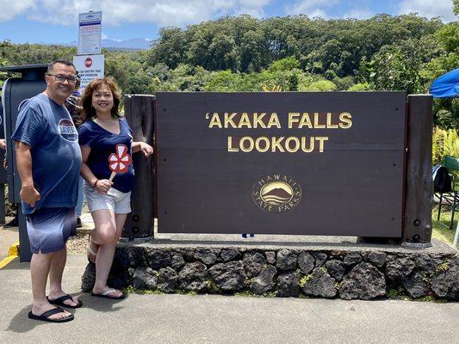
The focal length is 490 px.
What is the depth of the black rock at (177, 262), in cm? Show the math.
Endpoints: (176, 252), (176, 270)
Physical size ≈ 15.1 cm
Apparent size = 270 - 252 = 18 px
Distance = focal length * physical size / apparent size = 490 * 15.1 / 18 = 411.1 cm
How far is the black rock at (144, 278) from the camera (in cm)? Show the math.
Endpoints: (132, 278), (157, 278)
Physical size ≈ 21.7 cm
Apparent size = 157 - 132 = 25 px
Distance = focal length * physical size / apparent size = 490 * 21.7 / 25 = 425.3 cm
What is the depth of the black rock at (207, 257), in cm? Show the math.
Endpoints: (193, 256), (217, 256)
Physical size ≈ 20.1 cm
Apparent size = 217 - 193 = 24 px
Distance = focal length * physical size / apparent size = 490 * 20.1 / 24 = 410.4 cm
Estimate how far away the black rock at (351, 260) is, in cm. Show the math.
Endpoints: (343, 259), (362, 259)
Physical size ≈ 15.4 cm
Apparent size = 362 - 343 = 19 px
Distance = focal length * physical size / apparent size = 490 * 15.4 / 19 = 397.2 cm
